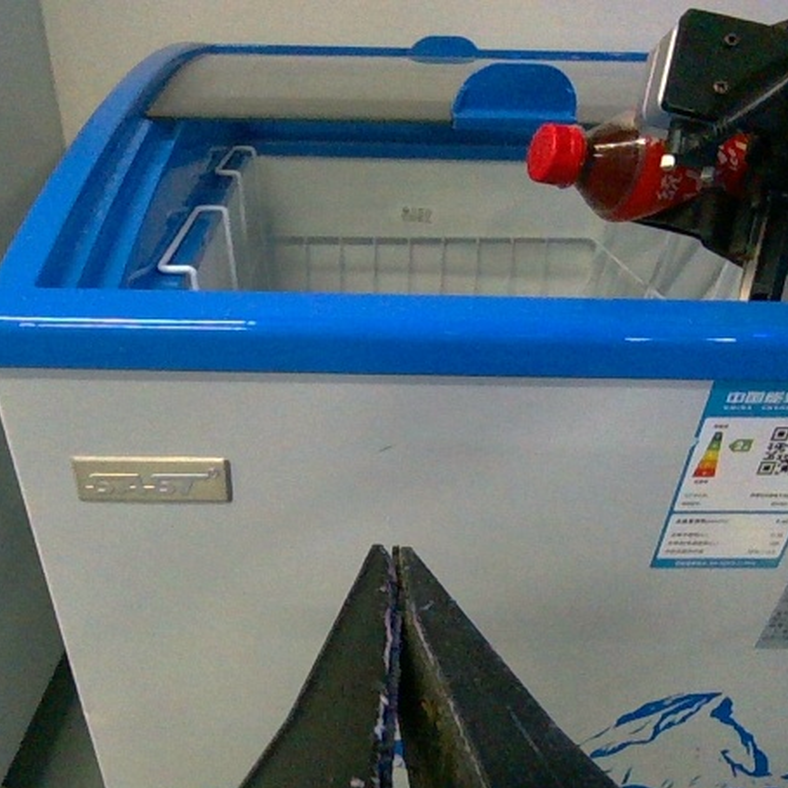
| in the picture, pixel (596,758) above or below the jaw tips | below |
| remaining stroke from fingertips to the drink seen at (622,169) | 0.243 metres |
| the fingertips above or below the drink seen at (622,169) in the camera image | below |
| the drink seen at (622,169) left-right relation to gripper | right |
